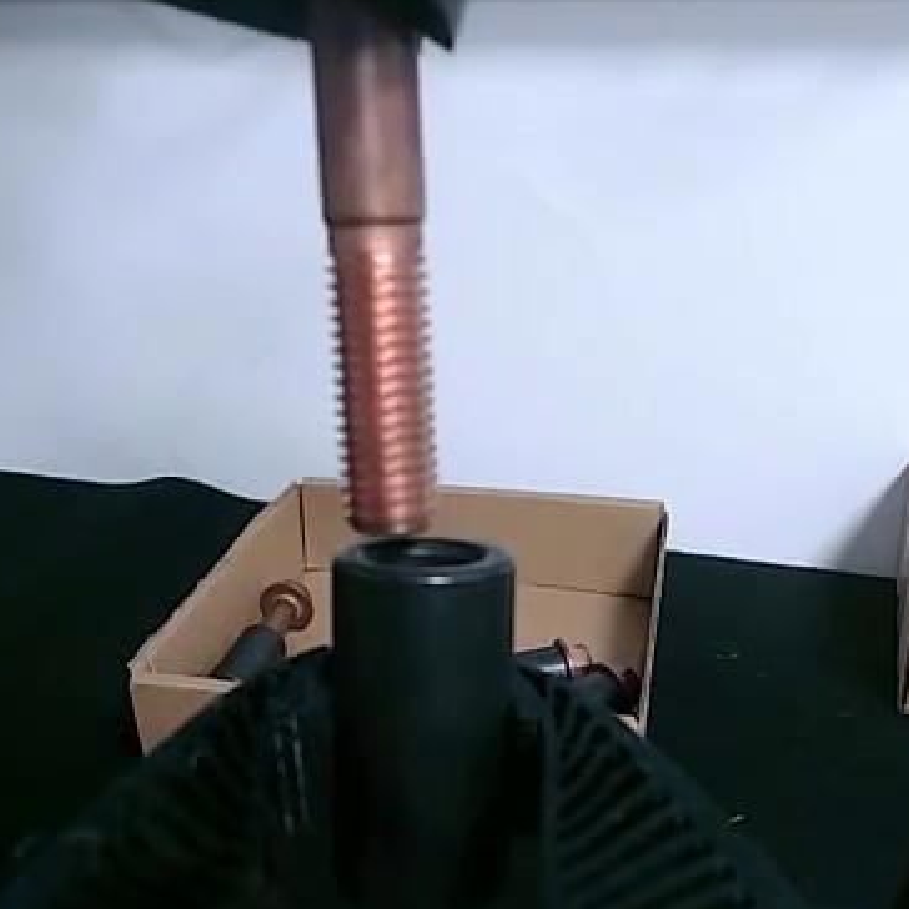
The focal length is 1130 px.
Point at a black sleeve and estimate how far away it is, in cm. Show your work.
Location: (423, 720)
Edges: (335, 726), (505, 726)
Size in the image = 505 - 335 = 170 px
Real size ≈ 1.7 cm
Distance from the camera = focal length × real size / size in the image = 1130 × 1.7 / 170 = 11.3 cm
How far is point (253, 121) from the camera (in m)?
0.467
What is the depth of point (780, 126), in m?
0.412
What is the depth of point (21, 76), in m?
0.483
